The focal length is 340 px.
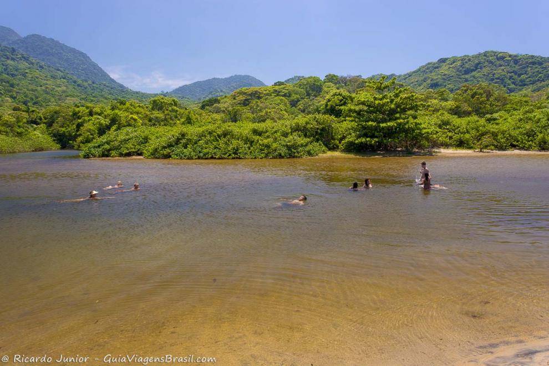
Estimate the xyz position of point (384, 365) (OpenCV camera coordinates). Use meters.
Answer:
(1.25, 2.08, 3.91)

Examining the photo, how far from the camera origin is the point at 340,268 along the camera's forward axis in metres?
6.73

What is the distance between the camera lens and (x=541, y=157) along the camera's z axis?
26.5 meters

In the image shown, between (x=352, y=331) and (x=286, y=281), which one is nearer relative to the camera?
(x=352, y=331)

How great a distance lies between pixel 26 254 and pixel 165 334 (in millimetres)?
5591

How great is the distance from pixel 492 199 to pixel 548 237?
4.53 metres

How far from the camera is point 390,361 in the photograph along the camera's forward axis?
3973 millimetres

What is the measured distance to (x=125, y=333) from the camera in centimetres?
477

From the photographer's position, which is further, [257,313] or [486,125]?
[486,125]

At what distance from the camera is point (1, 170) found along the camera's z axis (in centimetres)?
2798

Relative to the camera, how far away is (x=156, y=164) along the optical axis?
30016mm

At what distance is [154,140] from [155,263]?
34.0 m

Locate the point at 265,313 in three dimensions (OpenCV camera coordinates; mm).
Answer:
(-138, 1967, 5156)

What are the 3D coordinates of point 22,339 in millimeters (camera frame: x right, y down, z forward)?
(-3471, 2158, 4715)

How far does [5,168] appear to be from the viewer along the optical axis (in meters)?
29.6

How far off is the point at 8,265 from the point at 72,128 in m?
63.2

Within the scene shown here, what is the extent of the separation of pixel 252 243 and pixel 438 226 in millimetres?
5170

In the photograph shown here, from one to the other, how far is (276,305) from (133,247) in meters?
4.76

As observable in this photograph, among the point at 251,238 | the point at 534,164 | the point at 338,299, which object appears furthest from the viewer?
the point at 534,164

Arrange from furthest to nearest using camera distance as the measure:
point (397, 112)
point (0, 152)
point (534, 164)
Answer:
point (0, 152) > point (397, 112) > point (534, 164)

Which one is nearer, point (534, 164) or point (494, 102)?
point (534, 164)

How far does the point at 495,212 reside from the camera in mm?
10656

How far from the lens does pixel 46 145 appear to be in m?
59.1
